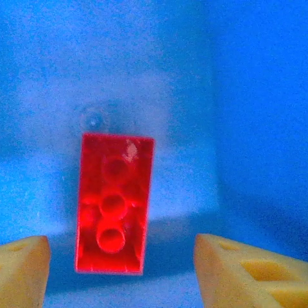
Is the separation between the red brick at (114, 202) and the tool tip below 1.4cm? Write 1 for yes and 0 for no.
0
